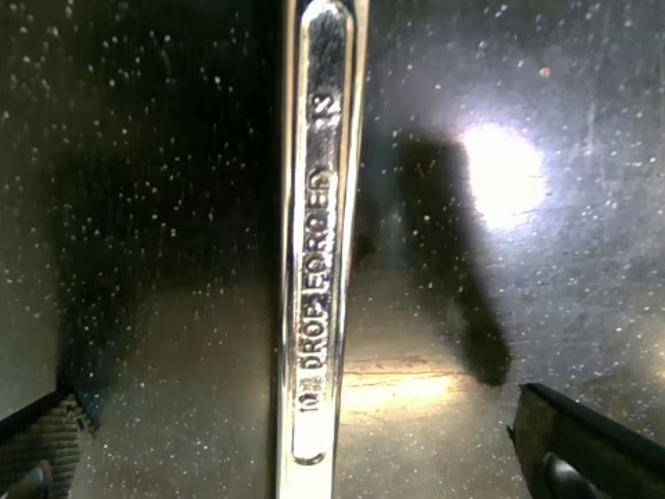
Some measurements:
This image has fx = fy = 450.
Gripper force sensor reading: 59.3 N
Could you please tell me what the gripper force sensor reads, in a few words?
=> It reads 59.3 N.
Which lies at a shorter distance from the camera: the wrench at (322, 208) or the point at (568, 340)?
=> The wrench at (322, 208).
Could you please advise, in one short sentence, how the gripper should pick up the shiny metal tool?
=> Please grip it firmly across the middle of its handle, as the smooth metal may slip.
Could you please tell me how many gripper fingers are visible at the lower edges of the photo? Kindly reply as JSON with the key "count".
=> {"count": 2}
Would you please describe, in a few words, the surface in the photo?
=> A dark, glossy, speckled surface.
